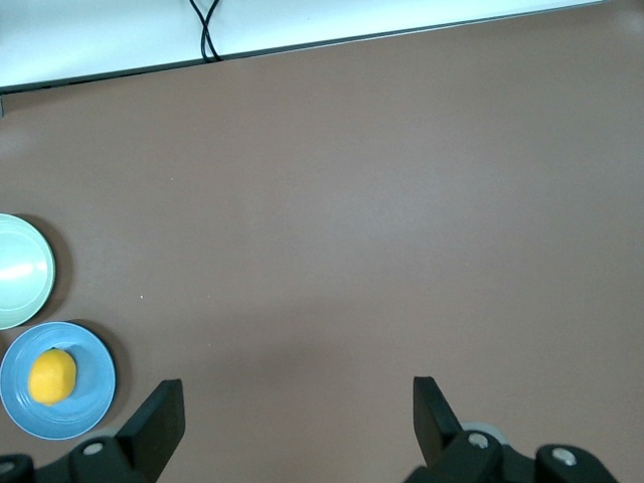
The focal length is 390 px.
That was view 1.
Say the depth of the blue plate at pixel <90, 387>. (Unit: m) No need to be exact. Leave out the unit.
0.66

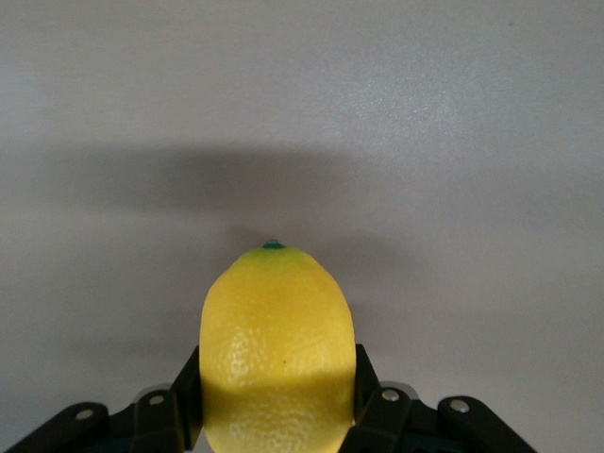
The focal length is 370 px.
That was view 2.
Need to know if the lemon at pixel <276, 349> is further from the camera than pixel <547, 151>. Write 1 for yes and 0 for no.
0

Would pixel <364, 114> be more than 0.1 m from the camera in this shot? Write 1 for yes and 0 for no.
1

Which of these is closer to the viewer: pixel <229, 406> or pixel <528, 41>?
pixel <229, 406>

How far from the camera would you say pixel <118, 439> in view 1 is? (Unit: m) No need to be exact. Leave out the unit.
0.11

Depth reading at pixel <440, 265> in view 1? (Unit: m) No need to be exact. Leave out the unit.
0.65

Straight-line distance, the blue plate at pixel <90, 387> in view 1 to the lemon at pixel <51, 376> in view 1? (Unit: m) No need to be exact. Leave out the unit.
0.07

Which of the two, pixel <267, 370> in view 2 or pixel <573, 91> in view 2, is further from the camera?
pixel <573, 91> in view 2

